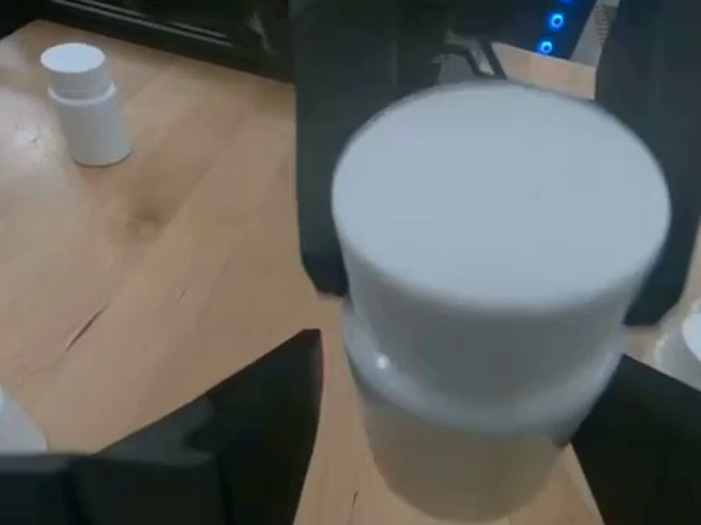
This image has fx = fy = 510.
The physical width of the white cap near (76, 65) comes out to 0.034 m.
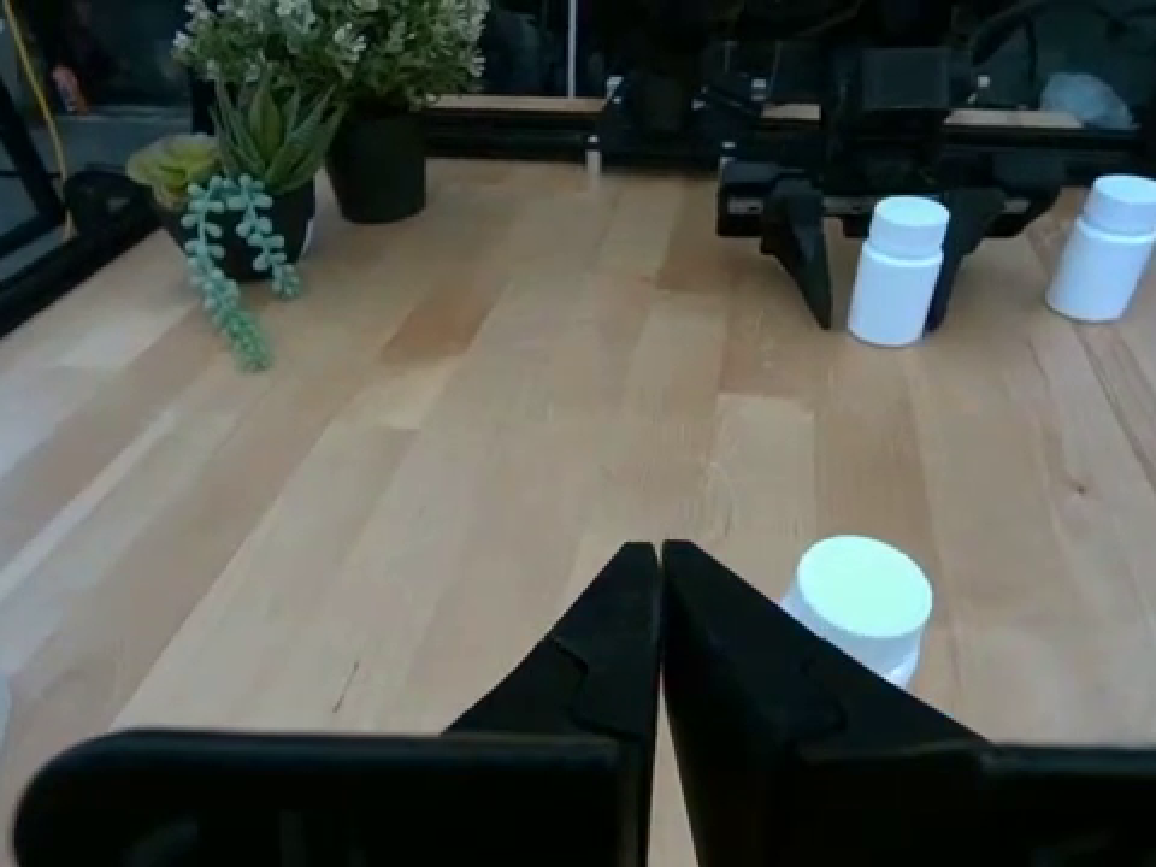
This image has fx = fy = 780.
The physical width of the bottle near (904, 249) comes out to 0.038 m.
